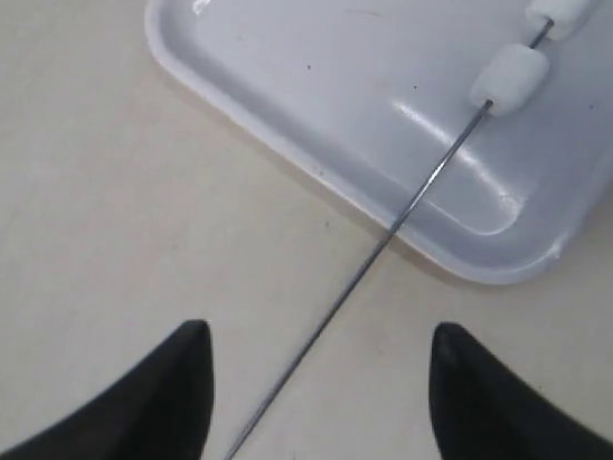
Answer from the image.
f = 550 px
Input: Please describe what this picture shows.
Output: The picture shows a thin metal skewer holding soft-looking white pieces, resting across the edge of a pale tray on a beige surface, with two dark gripper fingers at the bottom.
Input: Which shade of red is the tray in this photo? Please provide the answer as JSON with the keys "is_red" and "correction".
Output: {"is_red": false, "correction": "The tray is not red; it is a pale, whitish colour."}
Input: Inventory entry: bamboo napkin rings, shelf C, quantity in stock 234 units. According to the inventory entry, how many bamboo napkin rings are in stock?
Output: The inventory entry lists 234 units in stock.
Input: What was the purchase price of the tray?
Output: The price of the tray cannot be determined from the photo.
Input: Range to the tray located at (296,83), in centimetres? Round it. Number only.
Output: 23
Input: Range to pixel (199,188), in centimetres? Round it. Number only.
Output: 22
